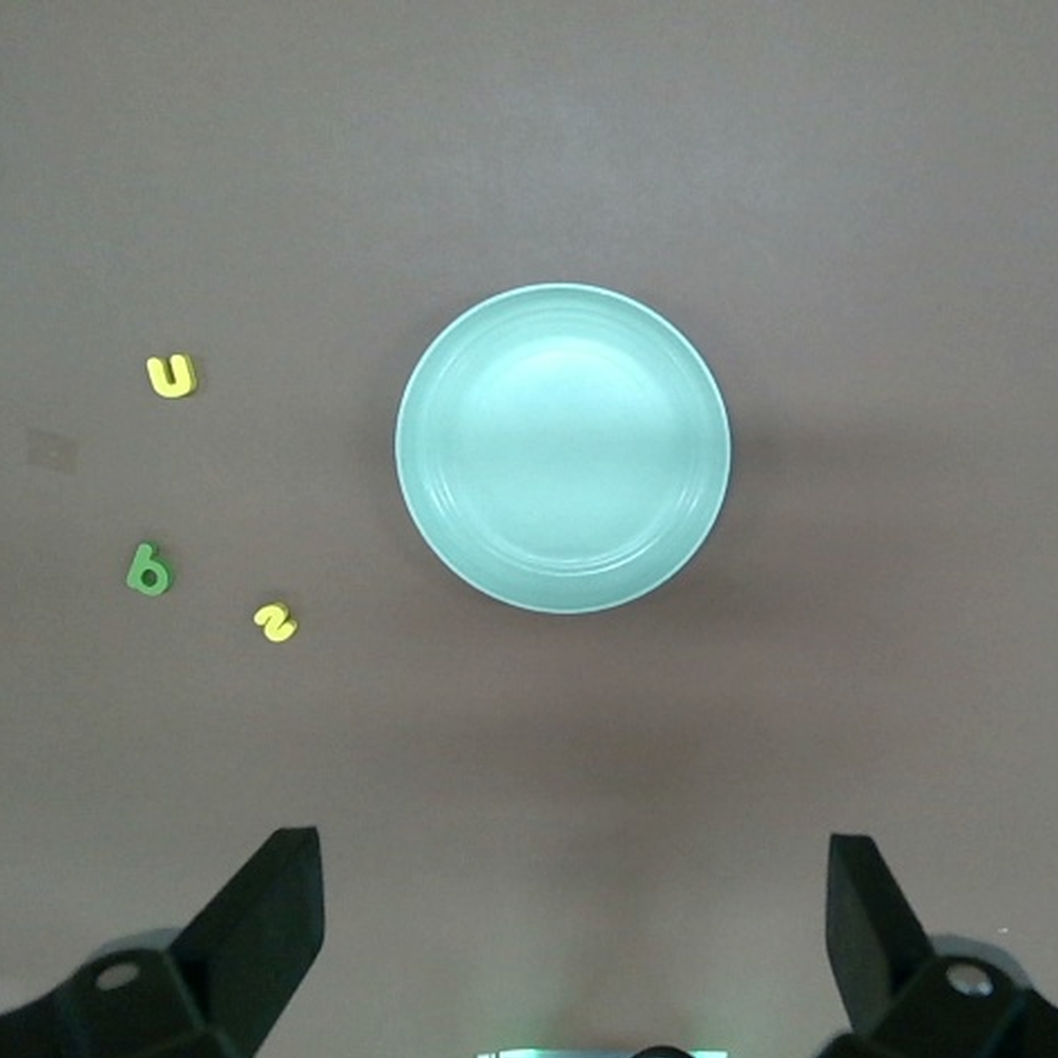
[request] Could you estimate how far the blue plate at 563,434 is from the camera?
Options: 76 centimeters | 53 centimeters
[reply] 53 centimeters
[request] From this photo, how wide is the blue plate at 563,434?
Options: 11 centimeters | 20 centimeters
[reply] 20 centimeters
